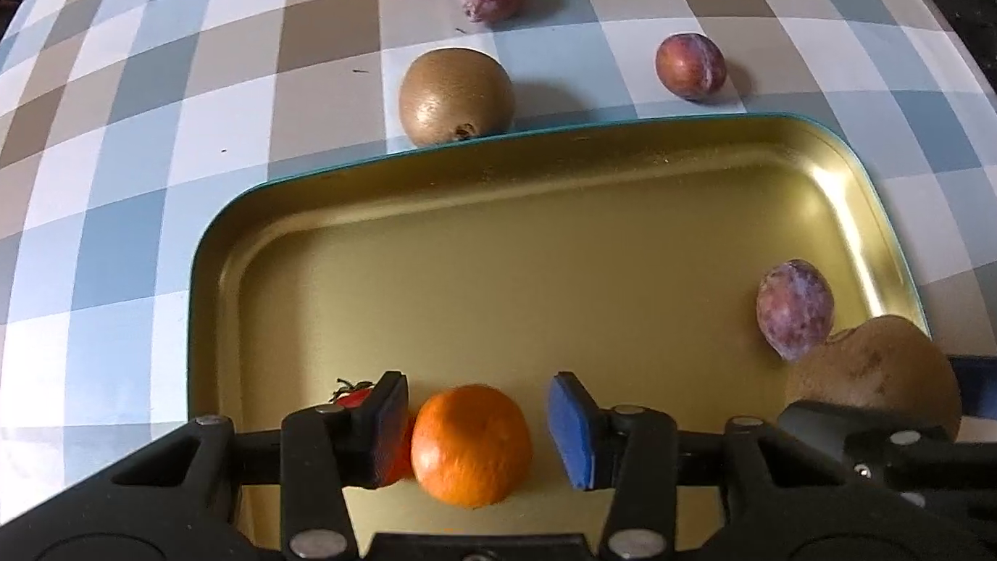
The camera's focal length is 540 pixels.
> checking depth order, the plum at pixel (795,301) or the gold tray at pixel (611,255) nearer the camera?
plum
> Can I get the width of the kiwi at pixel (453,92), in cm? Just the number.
4.9
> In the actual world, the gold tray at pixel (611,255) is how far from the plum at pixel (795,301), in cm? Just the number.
8.3
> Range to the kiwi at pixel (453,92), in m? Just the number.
0.215
